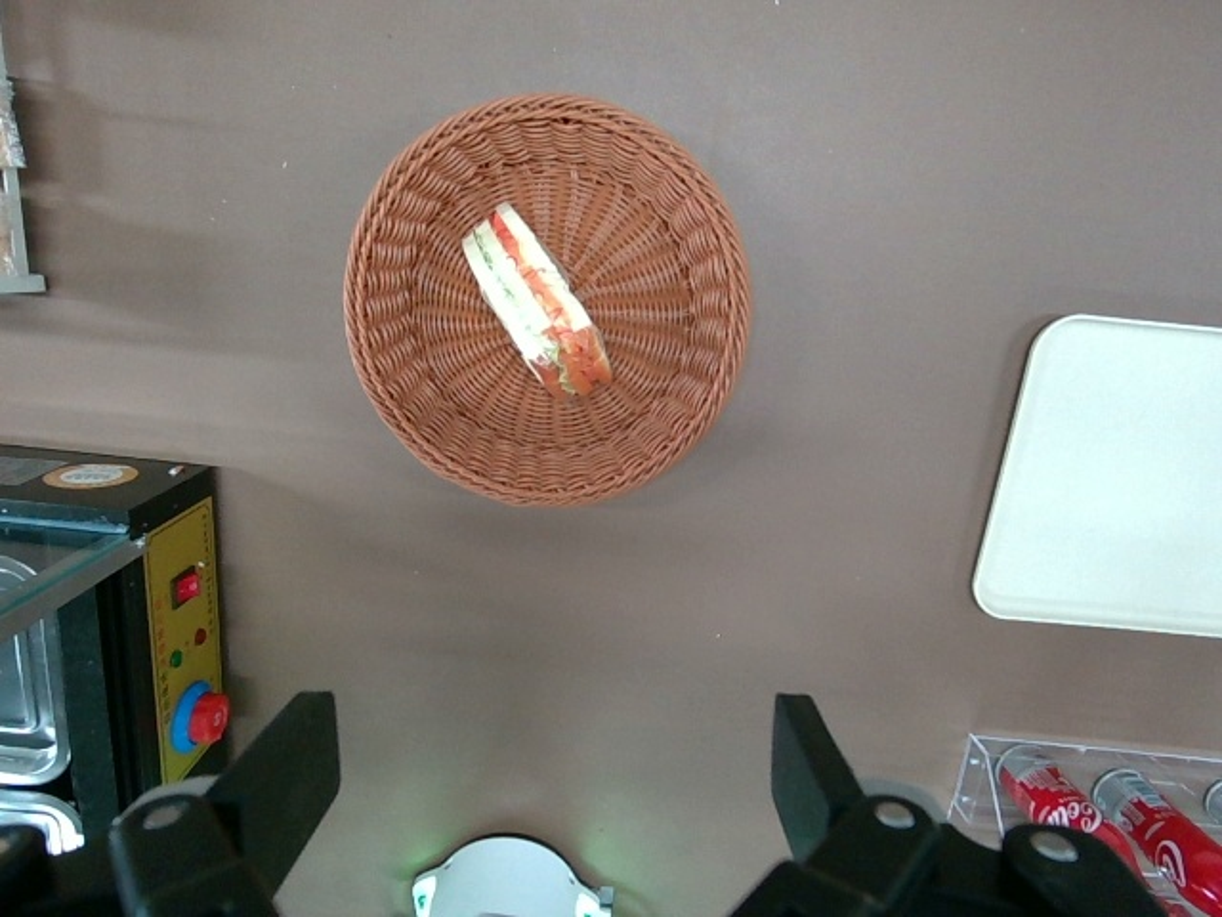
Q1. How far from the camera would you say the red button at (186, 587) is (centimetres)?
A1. 60

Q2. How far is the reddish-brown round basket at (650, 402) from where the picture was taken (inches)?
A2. 23

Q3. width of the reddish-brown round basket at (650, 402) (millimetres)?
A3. 293

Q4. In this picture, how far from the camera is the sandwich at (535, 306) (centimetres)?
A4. 48

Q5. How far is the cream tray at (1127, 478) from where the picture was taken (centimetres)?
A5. 62

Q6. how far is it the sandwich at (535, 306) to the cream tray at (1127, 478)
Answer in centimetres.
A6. 52

